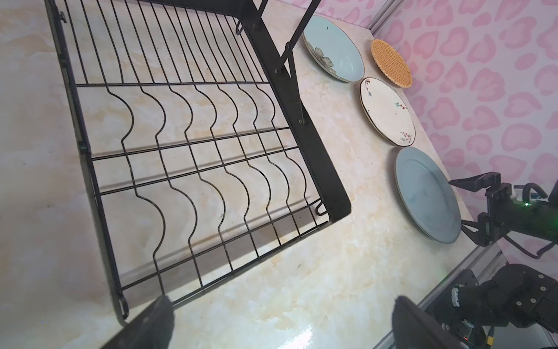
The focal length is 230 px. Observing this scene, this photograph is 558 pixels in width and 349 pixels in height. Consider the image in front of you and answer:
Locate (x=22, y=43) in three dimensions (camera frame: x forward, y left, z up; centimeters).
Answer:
(27.5, 30.3, 14.5)

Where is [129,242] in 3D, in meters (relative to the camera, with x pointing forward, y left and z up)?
(0.247, 0.159, -0.067)

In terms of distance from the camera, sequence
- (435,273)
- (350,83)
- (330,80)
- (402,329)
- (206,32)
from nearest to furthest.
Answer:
1. (402,329)
2. (206,32)
3. (435,273)
4. (330,80)
5. (350,83)

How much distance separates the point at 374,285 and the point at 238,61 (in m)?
0.440

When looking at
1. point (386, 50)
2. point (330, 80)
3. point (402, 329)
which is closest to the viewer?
point (402, 329)

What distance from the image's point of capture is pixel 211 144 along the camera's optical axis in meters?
0.334

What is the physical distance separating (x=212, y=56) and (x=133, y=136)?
197 millimetres

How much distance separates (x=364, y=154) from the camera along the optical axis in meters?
0.510

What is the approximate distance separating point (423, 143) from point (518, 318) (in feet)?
1.432

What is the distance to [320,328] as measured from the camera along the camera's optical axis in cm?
31.1

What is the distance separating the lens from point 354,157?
489mm

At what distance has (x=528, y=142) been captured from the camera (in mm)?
578

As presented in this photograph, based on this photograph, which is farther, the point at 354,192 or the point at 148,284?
the point at 354,192

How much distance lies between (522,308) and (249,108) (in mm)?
518

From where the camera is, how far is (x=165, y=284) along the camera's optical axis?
24.9 centimetres

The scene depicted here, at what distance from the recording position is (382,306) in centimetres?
37.4

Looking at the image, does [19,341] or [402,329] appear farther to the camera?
[19,341]

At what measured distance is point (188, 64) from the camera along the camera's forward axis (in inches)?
14.32

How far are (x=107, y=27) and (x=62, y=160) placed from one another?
0.197 meters

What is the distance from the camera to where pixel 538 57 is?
1.788 feet

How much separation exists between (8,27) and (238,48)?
302 mm

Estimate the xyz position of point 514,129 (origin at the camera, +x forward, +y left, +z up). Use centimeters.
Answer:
(59.5, -61.2, 11.0)

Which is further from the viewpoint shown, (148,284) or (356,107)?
(356,107)
